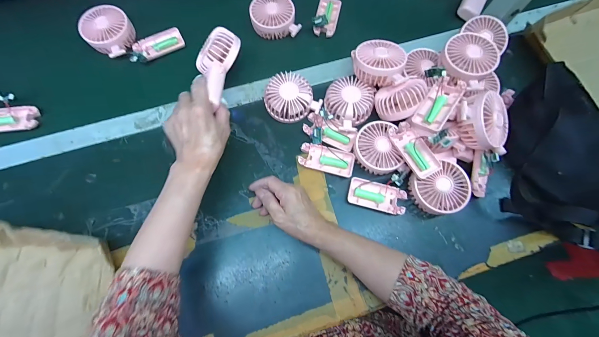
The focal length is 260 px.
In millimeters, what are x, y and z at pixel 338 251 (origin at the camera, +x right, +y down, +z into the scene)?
(56, 119, 370)

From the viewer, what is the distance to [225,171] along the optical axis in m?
0.456

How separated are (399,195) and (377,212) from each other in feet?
0.158

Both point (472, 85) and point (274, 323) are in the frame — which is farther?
point (472, 85)

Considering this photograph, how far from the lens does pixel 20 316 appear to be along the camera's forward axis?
34.8 centimetres

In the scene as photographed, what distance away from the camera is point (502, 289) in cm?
132.6

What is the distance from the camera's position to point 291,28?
1.721ft

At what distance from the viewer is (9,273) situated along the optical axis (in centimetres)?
35.5

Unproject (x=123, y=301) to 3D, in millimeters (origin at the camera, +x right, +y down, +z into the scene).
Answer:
(-177, 134, 261)

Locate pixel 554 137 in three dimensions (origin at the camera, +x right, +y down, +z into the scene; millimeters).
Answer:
(406, -50, 414)

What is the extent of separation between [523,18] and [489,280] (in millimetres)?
1300

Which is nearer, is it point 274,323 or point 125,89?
point 274,323

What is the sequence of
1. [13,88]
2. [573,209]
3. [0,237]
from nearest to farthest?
[0,237]
[573,209]
[13,88]

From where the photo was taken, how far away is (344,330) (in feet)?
1.297

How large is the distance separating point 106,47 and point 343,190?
52.7cm

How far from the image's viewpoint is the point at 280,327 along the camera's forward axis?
382 millimetres

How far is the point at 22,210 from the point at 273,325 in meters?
0.450

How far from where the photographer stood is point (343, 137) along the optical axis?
46.3 cm

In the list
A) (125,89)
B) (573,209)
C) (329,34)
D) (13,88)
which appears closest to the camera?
(573,209)

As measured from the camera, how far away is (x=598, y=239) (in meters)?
0.411

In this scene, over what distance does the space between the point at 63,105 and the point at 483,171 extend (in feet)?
4.277

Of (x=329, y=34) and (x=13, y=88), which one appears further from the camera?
(x=13, y=88)

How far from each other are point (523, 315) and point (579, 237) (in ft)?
4.191
